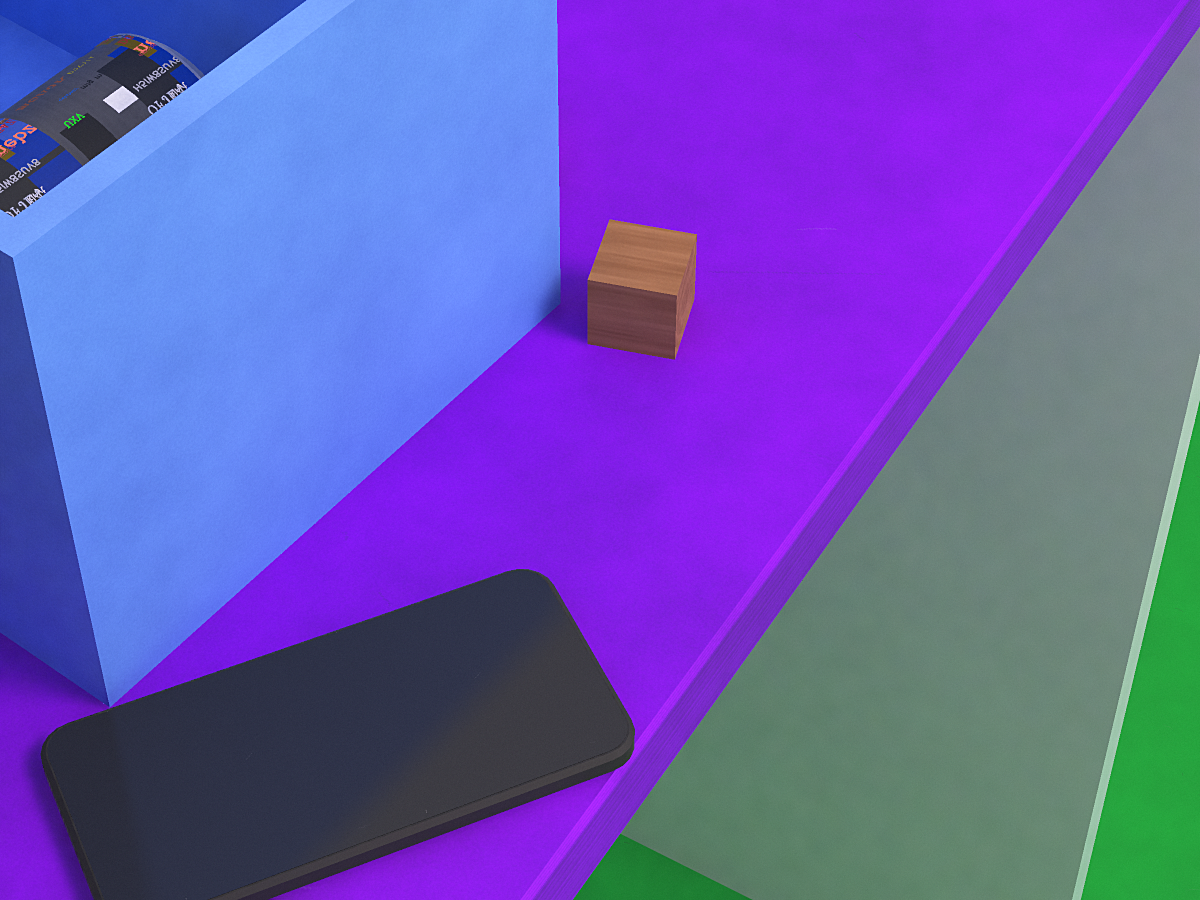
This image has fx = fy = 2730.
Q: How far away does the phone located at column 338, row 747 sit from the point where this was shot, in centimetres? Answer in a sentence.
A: The phone located at column 338, row 747 lies at roughly 73.1 cm from the camera.
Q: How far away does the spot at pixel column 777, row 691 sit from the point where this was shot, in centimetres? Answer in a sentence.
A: The spot at pixel column 777, row 691 lies at roughly 154.1 cm from the camera.
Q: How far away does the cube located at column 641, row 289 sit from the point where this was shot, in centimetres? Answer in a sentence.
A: The cube located at column 641, row 289 lies at roughly 82.2 cm from the camera.
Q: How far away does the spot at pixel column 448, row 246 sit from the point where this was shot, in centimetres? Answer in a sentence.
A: The spot at pixel column 448, row 246 lies at roughly 78.4 cm from the camera.
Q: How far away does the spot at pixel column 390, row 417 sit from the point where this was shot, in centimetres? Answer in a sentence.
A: The spot at pixel column 390, row 417 lies at roughly 80.3 cm from the camera.
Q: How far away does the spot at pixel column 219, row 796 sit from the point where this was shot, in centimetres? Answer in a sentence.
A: The spot at pixel column 219, row 796 lies at roughly 72.1 cm from the camera.
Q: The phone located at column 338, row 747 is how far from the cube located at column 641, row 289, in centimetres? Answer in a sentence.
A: The cube located at column 641, row 289 and the phone located at column 338, row 747 are 17.7 cm apart.
